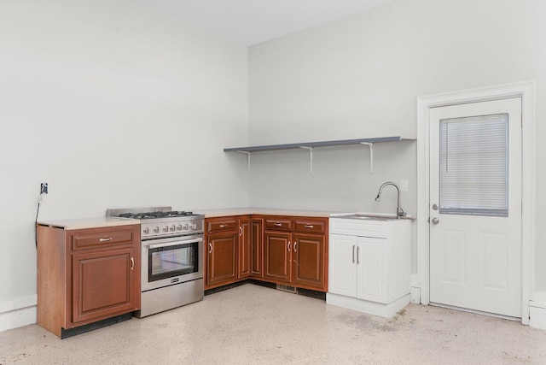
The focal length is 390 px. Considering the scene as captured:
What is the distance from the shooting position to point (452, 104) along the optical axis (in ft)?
12.9

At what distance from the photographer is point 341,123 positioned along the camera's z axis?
4730 millimetres

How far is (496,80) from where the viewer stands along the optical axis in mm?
3650

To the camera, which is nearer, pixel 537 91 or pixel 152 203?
pixel 537 91

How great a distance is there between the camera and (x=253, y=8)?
442cm

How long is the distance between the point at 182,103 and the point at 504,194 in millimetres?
3606

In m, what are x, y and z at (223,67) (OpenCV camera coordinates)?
(-0.68, -1.55, 5.30)

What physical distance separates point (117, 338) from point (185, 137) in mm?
2457

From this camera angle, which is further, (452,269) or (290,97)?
(290,97)

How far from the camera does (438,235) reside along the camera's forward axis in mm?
4012

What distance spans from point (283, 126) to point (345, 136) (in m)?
0.96

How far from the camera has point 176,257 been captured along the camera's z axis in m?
3.90

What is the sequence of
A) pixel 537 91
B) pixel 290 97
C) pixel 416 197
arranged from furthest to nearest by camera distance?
1. pixel 290 97
2. pixel 416 197
3. pixel 537 91

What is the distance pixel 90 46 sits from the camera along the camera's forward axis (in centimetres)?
385

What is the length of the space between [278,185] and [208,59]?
189 centimetres

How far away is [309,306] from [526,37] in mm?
3223

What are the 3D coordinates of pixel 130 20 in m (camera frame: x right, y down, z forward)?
(-1.53, -1.74, 4.20)

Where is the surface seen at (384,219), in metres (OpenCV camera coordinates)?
(1.13, 0.37, 3.97)

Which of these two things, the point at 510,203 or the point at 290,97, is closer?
the point at 510,203

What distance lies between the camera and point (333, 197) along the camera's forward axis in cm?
475

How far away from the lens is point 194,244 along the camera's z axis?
407 centimetres

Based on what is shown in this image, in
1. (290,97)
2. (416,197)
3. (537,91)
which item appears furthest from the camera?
(290,97)

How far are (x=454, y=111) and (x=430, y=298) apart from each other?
1.92 meters
